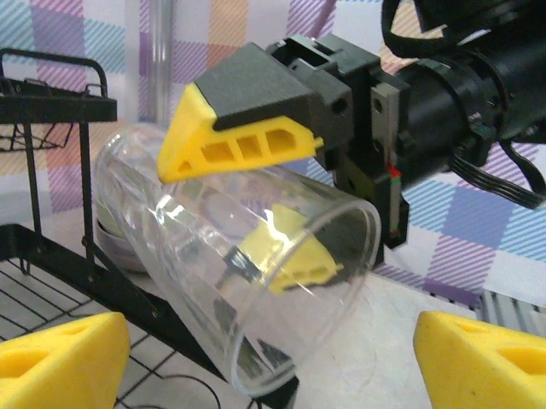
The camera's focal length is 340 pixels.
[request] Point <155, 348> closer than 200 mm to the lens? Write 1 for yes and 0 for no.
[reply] 0
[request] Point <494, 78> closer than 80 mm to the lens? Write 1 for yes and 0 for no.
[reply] 0
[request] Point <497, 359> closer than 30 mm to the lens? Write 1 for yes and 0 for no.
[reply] 0
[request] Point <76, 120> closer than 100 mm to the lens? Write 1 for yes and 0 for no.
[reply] 0
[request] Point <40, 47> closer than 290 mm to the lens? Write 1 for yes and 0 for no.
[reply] 0
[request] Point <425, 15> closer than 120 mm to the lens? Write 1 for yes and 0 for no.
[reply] 0
